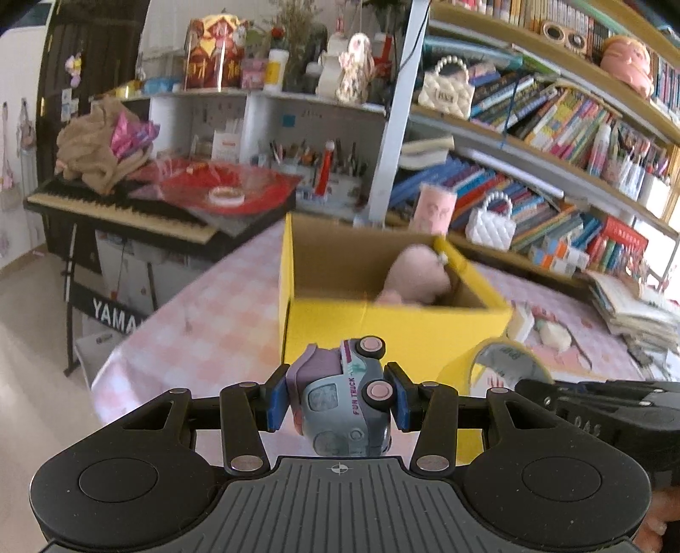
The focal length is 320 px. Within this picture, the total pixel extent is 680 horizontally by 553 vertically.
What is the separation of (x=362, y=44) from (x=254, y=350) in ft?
2.198

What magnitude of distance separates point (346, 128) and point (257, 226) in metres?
0.529

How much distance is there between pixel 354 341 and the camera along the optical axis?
0.138 metres

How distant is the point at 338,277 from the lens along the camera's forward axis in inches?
19.11

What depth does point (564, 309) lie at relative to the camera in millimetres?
636

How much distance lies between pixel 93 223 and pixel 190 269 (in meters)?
0.485

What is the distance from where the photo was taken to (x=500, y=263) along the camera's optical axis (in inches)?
29.61

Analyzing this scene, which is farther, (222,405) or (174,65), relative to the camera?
(174,65)

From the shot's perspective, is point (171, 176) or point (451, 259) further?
point (171, 176)

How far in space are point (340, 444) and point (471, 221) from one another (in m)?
0.739

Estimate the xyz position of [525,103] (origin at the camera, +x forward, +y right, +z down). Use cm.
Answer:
(59.2, 46.2, -47.7)

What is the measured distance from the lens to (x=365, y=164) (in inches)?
35.32

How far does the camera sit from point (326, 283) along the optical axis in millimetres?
489

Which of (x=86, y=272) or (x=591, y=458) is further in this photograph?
(x=86, y=272)

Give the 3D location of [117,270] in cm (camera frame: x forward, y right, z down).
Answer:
(110.6, -95.4, -9.7)

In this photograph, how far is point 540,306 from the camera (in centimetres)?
61.1

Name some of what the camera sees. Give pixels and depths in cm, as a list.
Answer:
- moulded plastic toy truck [340, 408]: 11.3 cm
- table [202, 326]: 37.1 cm
- black keyboard [120, 212]: 60.3 cm

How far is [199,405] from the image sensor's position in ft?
0.288
